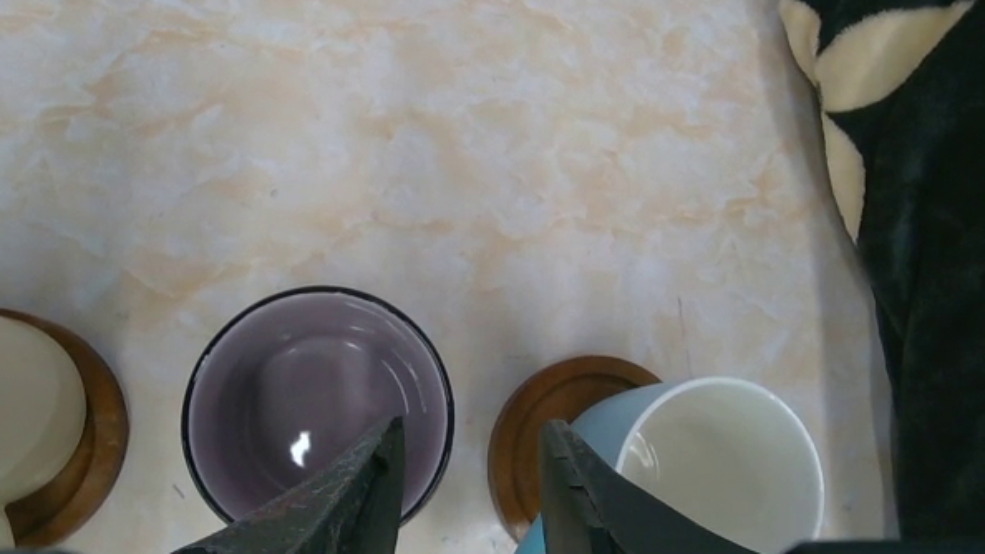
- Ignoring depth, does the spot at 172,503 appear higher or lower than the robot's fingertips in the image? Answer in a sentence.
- In the image, the spot at 172,503 appears lower than the robot's fingertips.
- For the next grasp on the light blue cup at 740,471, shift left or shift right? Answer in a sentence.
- Relative to my fingers, the light blue cup at 740,471 is on my right.
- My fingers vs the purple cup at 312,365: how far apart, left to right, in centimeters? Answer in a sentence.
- The left/right displacement of the purple cup at 312,365 relative to the tool tip is 8 cm left.
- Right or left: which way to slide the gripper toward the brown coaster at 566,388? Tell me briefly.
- The brown coaster at 566,388 lies to the gripper's right.
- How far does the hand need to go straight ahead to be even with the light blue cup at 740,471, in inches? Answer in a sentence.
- In the gripper's forward direction, the gap from the tips to the light blue cup at 740,471 measures 2 in.
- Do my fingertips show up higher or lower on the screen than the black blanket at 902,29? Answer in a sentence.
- The fingertips are lower in the picture.
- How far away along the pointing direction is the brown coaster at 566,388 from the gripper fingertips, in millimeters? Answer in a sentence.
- Along the gripper's pointing direction, the brown coaster at 566,388 lies ahead of the fingertips by 110 mm.
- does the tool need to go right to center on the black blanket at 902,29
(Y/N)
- Y
